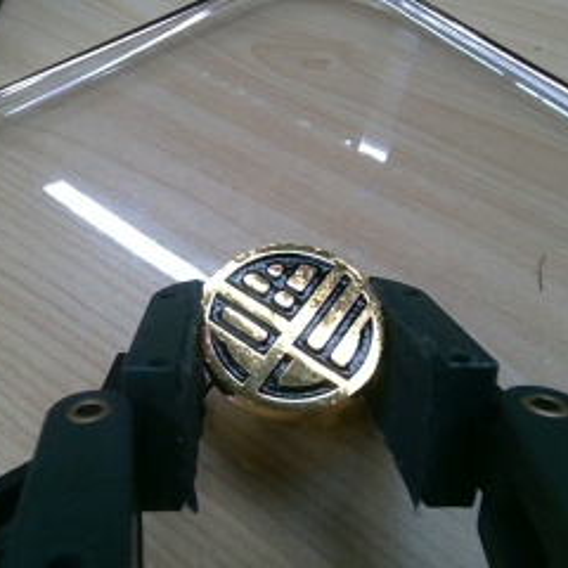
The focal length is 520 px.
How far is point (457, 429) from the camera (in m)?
0.071
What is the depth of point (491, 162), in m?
0.148
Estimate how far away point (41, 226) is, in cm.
14.2
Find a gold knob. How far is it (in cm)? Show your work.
Pixel: (292, 339)
Edges: (292, 244), (292, 412)
Span in the image = 412 - 244 = 168 px
Actual span: about 3.0 cm
Distance from the camera = focal length * actual span / span in the image = 520 * 3.0 / 168 = 9.3 cm
